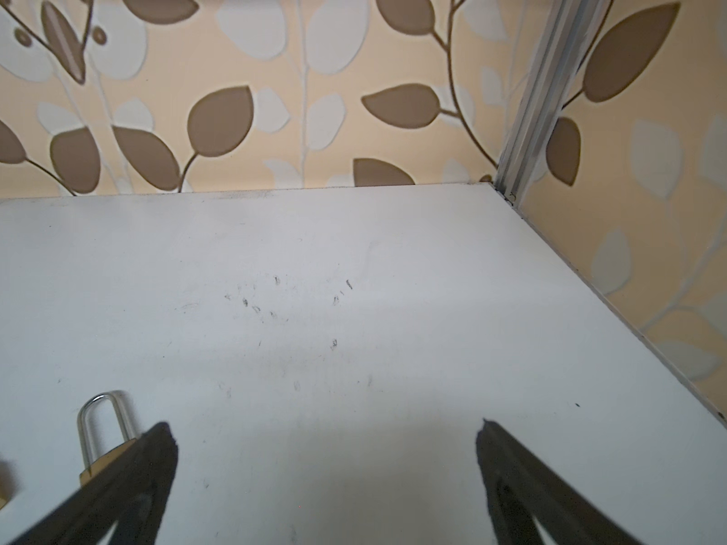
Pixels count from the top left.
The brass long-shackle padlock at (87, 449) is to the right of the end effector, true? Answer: No
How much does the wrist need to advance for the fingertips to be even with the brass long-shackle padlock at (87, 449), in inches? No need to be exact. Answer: Approx. 2 inches
